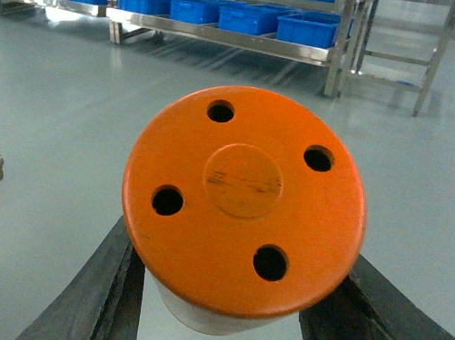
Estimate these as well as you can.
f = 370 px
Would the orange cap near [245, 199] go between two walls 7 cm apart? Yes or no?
yes

